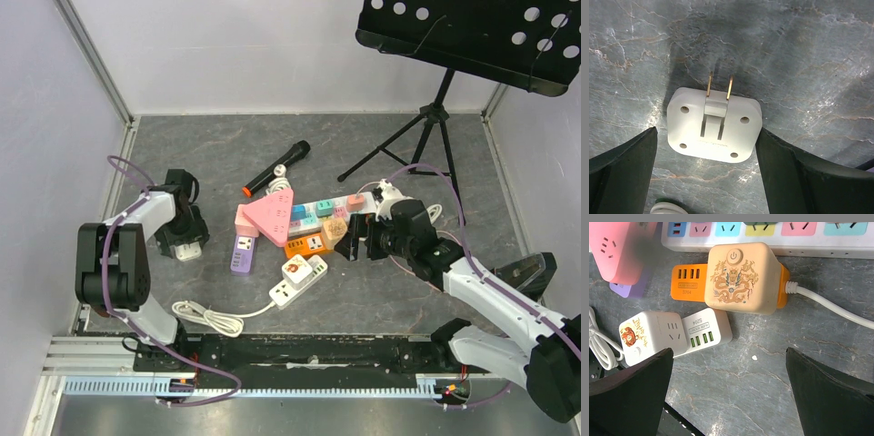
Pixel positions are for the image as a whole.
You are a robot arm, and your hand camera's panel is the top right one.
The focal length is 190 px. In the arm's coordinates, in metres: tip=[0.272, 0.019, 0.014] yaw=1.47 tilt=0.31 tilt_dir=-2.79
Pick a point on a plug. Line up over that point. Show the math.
Plug: pixel (714, 124)
Going straight down, the gripper lands at: (706, 131)
Gap right in the image: about 0.008 m
Gap up in the image: about 0.015 m
Image right, in the arm's axes = (cos(yaw), sin(yaw)) = (cos(1.47), sin(1.47)) = (0.101, 0.995)
Image up, in the arm's axes = (-sin(yaw), cos(yaw)) = (-0.995, 0.101)
Move = gap right * image right + gap up * image up = 0.008 * (0.101, 0.995) + 0.015 * (-0.995, 0.101) = (-0.014, 0.009) m
New position = tip + move = (0.272, 0.019) + (-0.014, 0.009) = (0.258, 0.028) m
Length of the move = sqrt((-0.014)^2 + 0.009^2) = 0.017 m
Lined up already (within 0.02 m)? 0.017 < 0.02, so yes
